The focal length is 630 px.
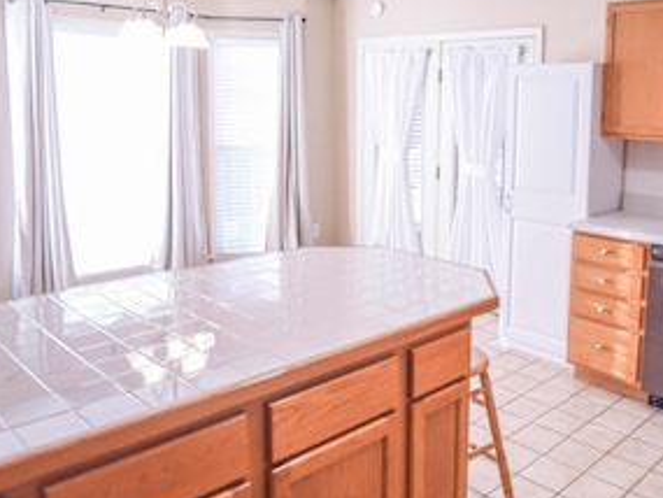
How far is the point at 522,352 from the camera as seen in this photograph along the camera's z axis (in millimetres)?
3932

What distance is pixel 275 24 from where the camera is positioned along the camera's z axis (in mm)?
5232

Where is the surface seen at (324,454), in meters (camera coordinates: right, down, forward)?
(0.01, 0.52, 1.75)

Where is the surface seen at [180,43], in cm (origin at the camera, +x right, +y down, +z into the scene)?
(-63, -91, 283)

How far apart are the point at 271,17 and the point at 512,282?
301 centimetres

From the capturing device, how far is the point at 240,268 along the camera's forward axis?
246cm

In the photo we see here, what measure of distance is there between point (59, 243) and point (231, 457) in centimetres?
359

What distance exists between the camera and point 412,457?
1962 mm

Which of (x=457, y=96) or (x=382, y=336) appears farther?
(x=457, y=96)

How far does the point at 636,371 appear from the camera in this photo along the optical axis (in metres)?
3.18

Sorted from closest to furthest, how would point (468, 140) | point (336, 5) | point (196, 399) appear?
1. point (196, 399)
2. point (468, 140)
3. point (336, 5)

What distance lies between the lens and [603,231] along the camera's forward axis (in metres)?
3.17

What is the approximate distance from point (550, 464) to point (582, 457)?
0.17 metres

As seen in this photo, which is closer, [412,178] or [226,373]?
[226,373]

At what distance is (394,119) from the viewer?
16.5 ft

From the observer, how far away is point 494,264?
14.5 ft

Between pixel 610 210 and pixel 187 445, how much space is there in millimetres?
2902

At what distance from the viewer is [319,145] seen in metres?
5.68

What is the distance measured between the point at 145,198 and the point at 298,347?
3.82 metres

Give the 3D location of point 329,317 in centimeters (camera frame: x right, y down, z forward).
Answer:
(1, 19, 190)

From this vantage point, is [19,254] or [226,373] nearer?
[226,373]

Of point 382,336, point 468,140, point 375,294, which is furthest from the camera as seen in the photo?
point 468,140

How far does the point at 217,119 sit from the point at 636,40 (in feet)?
11.2
